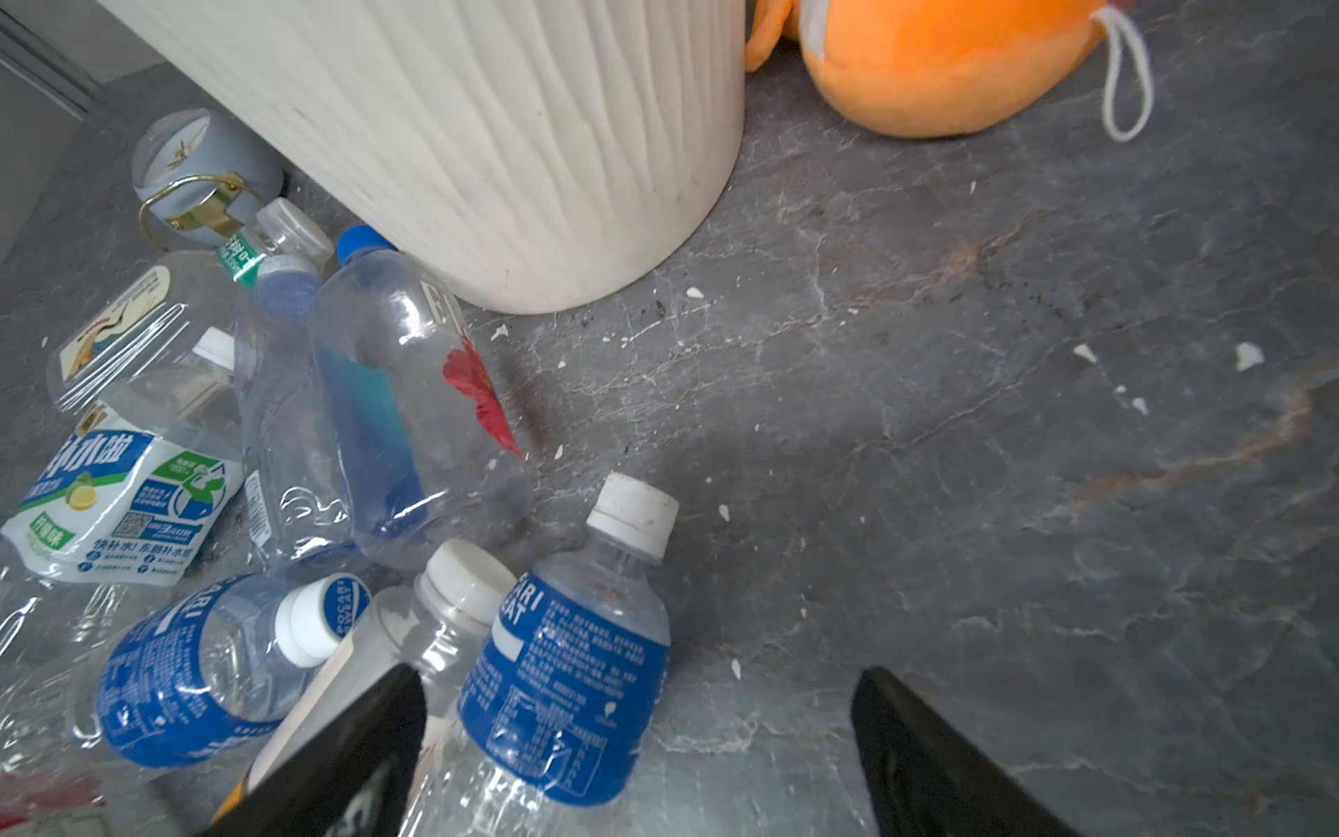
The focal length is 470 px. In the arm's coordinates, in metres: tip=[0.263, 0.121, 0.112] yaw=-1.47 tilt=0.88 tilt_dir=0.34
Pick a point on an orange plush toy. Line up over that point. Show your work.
Orange plush toy: at (923, 68)
Spot straight below the gripper: (706, 652)
Gap right in the picture: about 0.099 m
Gap up in the picture: about 0.186 m
Picture right, in the arm's axes = (cos(yaw), sin(yaw)) = (cos(-1.47), sin(-1.47)) = (0.101, -0.995)
Picture up, in the arm's axes = (-sin(yaw), cos(yaw)) = (0.995, 0.101)
Move = gap right * picture right + gap up * picture up = 0.099 * (0.101, -0.995) + 0.186 * (0.995, 0.101) = (0.195, -0.080) m
Target = tip + move = (0.263, 0.121) + (0.195, -0.080) = (0.458, 0.041) m
Length of the move = sqrt(0.195^2 + (-0.080)^2) = 0.211 m
Lined up to begin with (within 0.02 m)? 0.211 >= 0.02, so no
